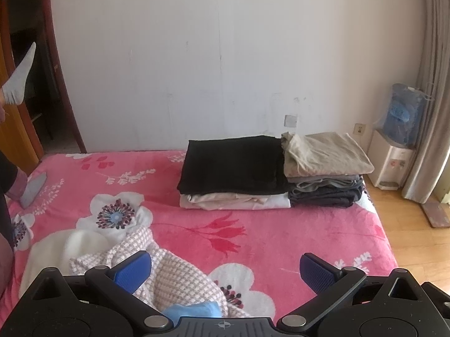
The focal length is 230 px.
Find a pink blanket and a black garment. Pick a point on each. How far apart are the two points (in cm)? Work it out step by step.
Pink blanket: at (249, 252), depth ≈ 51.7 cm
Black garment: at (247, 165), depth ≈ 60.1 cm
Difference in the image plane ≈ 20.9 cm
Depth difference = 60.1 - 51.7 = 8.4 cm
Distance = √(difference in the image plane² + depth difference²) = √(20.9² + 8.4²) = 22.5 cm
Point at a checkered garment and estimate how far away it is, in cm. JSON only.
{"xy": [175, 281], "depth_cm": 40.8}
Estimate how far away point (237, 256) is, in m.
0.512
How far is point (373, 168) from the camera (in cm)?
51.5
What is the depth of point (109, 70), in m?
1.209
